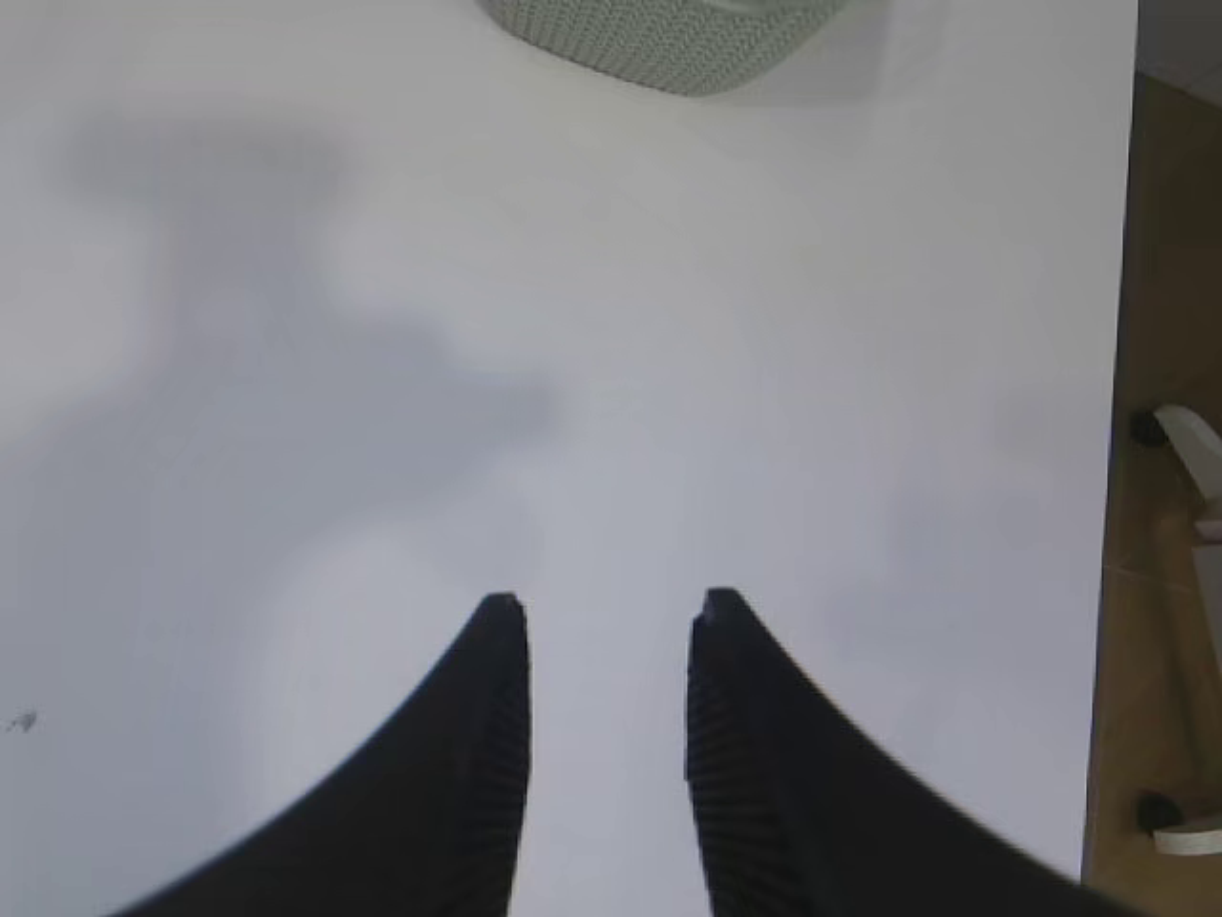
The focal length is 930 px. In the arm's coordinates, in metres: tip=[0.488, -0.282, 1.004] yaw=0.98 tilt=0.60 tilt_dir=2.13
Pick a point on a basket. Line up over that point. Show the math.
Basket: pixel (673, 46)
Where the gripper would land: (430, 563)
Error right in the image ≈ 0.084 m
Error up in the image ≈ 0.189 m
Image right, in the arm's axes = (cos(yaw), sin(yaw)) = (cos(0.98), sin(0.98)) = (0.557, 0.830)
Image up, in the arm's axes = (-sin(yaw), cos(yaw)) = (-0.830, 0.557)
Move = error right * image right + error up * image up = 0.084 * (0.557, 0.830) + 0.189 * (-0.830, 0.557) = (-0.110, 0.175) m
Goal = tip + move = (0.488, -0.282) + (-0.110, 0.175) = (0.378, -0.107) m
Length of the move = sqrt((-0.110)^2 + 0.175^2) = 0.207 m
Lined up to begin with (within 0.02 m)? 0.207 >= 0.02, so no
